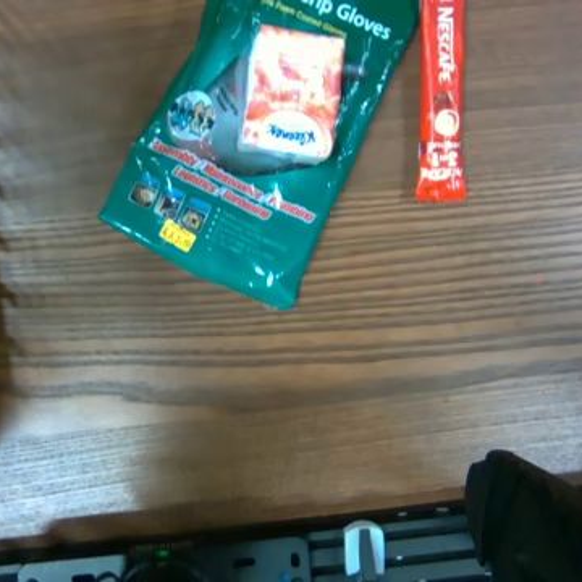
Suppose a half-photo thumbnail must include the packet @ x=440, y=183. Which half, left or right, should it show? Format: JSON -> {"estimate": "right"}
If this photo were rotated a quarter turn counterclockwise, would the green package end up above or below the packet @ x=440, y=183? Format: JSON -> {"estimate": "below"}
